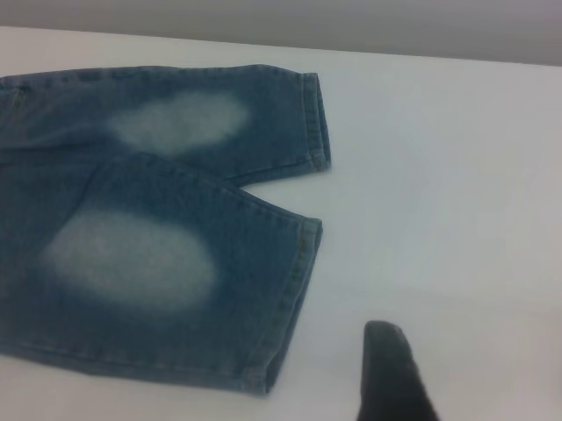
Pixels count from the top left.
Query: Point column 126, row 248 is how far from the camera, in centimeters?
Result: Around 51.2 cm.
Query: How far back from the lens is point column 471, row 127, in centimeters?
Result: 61.5 cm or so.
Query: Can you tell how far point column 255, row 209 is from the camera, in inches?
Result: Depth: 21.1 in.
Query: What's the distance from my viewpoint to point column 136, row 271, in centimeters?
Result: 49.7 cm from the camera.
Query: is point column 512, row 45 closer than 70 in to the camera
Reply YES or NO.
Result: YES.
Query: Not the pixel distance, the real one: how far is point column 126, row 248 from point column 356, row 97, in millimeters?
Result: About 333 mm apart.
